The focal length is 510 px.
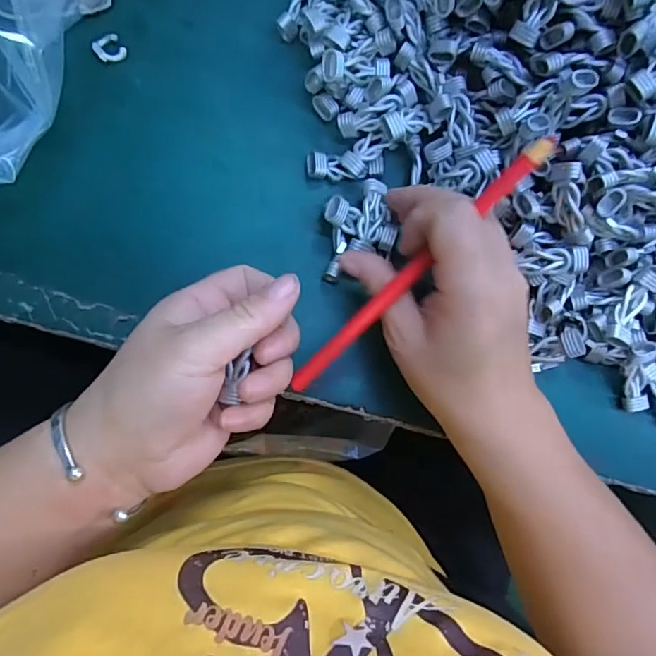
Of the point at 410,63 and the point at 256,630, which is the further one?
the point at 410,63

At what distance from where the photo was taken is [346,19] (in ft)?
0.919

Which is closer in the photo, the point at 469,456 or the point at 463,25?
the point at 469,456

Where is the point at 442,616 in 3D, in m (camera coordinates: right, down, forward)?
(0.047, 0.119, 0.210)

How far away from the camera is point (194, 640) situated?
0.166m

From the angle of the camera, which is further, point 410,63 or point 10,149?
point 410,63

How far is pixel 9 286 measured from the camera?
271mm

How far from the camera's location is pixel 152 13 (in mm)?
290

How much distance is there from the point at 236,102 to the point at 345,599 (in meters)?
0.264

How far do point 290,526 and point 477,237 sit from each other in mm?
179

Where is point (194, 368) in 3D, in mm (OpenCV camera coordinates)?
(-53, 16, 204)

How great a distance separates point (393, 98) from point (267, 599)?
9.94 inches

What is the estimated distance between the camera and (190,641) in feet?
0.542

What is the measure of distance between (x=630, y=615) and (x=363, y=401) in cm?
16.5

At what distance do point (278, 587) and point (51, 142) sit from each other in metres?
0.245

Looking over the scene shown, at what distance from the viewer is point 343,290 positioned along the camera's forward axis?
0.979 ft

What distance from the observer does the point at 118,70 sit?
11.17 inches

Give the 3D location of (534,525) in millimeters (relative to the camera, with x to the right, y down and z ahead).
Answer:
(103, 99, 255)

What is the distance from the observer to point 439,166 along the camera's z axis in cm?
29.7

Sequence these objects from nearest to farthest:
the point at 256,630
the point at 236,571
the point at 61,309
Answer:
1. the point at 256,630
2. the point at 236,571
3. the point at 61,309

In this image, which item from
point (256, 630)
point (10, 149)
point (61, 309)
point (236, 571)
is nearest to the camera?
point (256, 630)

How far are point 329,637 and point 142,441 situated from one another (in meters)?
0.104

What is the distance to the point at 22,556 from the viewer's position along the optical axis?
0.213 metres
